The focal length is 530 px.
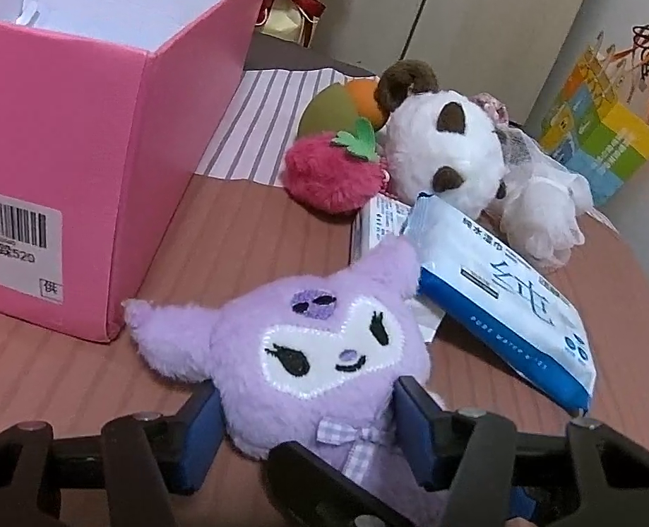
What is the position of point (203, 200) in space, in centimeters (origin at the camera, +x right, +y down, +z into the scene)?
(-6.2, -3.3, 26.8)

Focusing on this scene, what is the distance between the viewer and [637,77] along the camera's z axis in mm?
731

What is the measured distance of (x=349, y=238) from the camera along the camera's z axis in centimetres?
28.7

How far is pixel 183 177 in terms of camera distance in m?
0.242

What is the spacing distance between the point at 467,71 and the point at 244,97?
2.754 ft

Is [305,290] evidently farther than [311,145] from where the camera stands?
No

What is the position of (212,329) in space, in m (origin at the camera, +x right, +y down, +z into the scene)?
(-0.035, 0.020, 0.161)

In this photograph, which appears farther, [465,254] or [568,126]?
[568,126]

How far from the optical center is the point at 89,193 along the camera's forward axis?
136 millimetres

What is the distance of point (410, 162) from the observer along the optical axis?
295mm

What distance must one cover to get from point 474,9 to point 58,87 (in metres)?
1.069

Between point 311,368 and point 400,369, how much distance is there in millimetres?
28

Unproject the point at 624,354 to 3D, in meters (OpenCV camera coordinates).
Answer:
(0.195, 0.058, 0.299)

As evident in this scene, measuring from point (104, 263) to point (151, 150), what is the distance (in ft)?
0.122

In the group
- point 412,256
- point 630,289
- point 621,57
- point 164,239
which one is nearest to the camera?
point 412,256

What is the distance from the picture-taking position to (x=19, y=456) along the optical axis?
0.249ft

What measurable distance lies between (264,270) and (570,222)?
201 mm

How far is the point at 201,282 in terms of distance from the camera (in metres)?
0.223

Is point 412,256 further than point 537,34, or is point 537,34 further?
point 537,34

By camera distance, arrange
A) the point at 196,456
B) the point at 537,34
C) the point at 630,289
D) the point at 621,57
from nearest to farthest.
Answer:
1. the point at 196,456
2. the point at 630,289
3. the point at 621,57
4. the point at 537,34

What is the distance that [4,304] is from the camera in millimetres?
165

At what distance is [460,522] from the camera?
0.064 metres

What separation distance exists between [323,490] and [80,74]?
11.8 cm
